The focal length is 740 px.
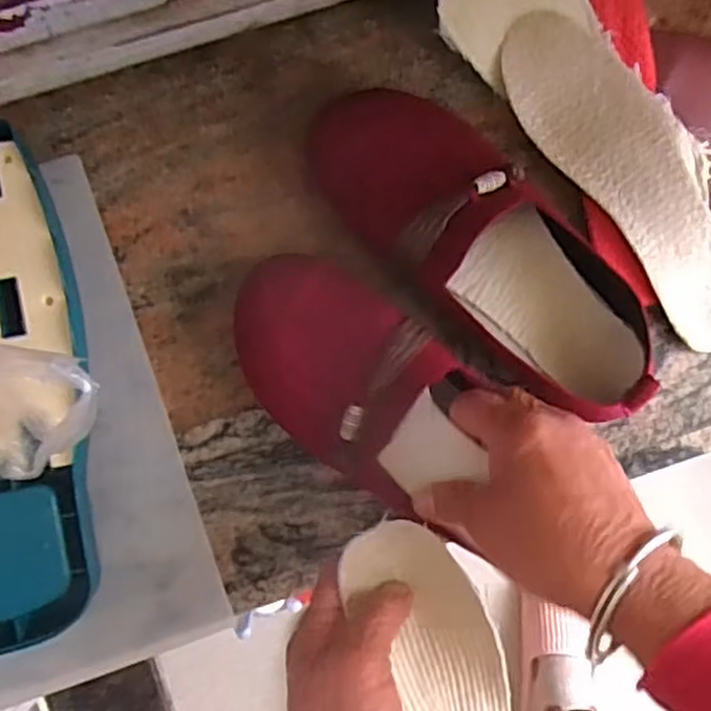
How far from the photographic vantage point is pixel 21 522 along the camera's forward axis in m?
0.40

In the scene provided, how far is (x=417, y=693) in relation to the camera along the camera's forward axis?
0.37 m

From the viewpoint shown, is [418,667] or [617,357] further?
[617,357]

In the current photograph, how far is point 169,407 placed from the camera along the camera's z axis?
1.458 ft

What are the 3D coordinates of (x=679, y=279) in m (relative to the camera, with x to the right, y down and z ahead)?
(0.195, -0.046, 0.448)

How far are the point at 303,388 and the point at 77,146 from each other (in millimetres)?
207

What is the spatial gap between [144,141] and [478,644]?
0.34m

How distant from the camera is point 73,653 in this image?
429 mm

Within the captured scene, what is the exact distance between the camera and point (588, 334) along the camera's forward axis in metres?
0.43

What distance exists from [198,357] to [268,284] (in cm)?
7.7

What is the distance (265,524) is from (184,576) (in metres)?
0.06

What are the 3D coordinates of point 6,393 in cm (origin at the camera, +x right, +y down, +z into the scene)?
(-17.4, 1.9, 37.2)

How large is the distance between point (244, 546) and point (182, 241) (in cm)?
18.8

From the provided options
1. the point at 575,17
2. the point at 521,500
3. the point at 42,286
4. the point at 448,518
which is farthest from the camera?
the point at 575,17

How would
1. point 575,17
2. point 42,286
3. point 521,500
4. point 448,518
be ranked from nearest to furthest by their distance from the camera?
point 521,500 → point 448,518 → point 42,286 → point 575,17

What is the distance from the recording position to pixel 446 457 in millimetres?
374

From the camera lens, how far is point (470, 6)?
0.42 metres

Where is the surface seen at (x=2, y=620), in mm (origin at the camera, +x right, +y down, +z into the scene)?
(-193, 145, 406)

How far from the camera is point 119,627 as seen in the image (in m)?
0.44

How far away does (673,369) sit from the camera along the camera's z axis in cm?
46.1

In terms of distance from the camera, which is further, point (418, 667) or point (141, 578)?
point (141, 578)

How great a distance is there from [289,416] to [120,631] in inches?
6.56

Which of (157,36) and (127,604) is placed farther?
(127,604)
